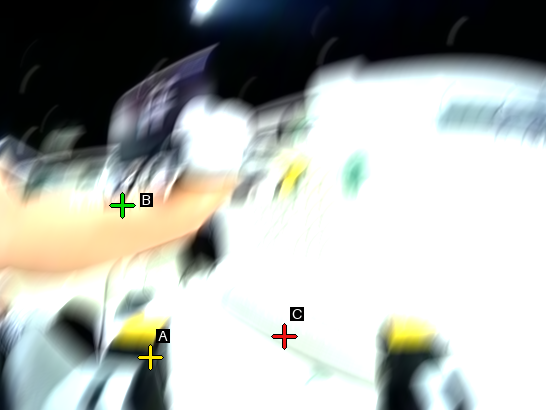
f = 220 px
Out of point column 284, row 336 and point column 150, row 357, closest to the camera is point column 150, row 357.
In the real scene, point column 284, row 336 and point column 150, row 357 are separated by 39.4 centimetres, point to point.
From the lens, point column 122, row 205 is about 18.2 centimetres away.
